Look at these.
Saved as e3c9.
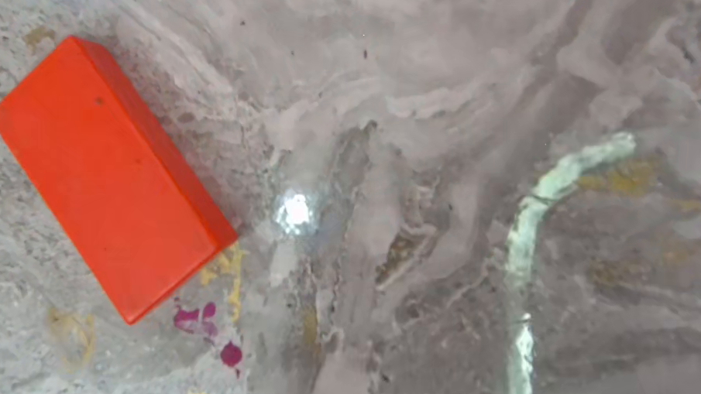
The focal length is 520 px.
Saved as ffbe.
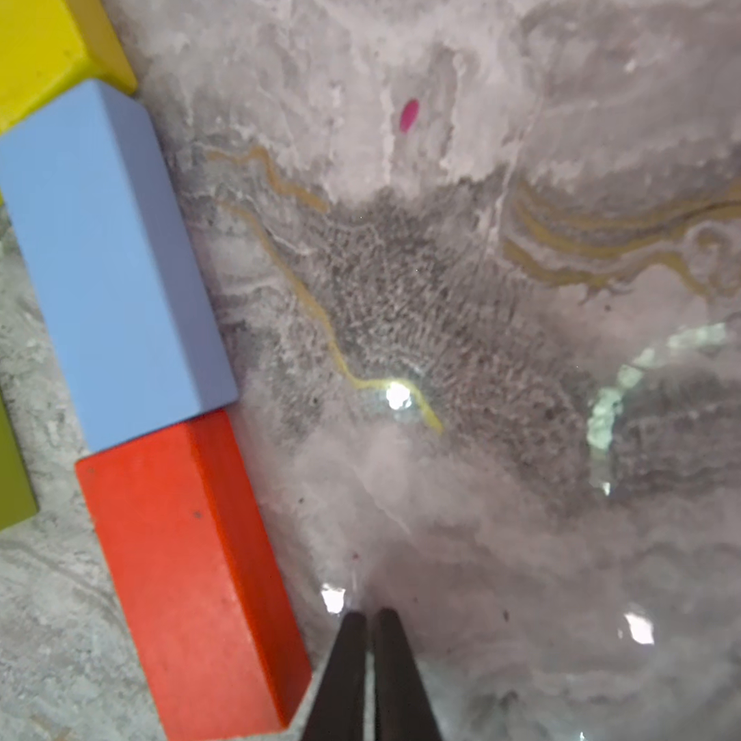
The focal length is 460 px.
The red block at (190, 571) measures three centimetres across.
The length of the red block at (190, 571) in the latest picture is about six centimetres.
